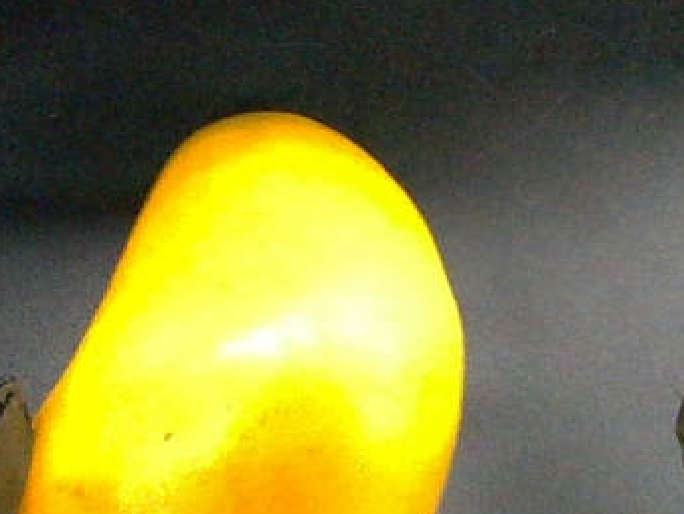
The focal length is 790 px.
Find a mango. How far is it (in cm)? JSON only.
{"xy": [246, 428], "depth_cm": 9.7}
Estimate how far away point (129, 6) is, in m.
0.164
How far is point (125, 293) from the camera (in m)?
0.109
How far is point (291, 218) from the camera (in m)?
0.106
